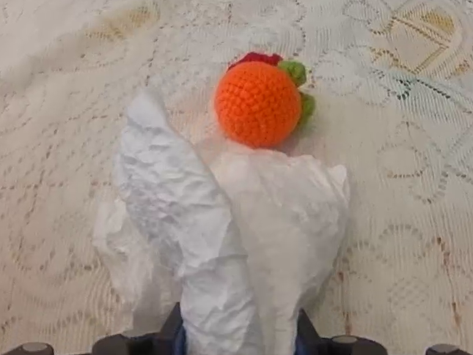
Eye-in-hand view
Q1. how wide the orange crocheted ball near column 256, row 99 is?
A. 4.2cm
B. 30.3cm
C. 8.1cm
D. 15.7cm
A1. A

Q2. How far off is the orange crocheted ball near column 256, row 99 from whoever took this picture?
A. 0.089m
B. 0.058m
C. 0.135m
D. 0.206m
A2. D

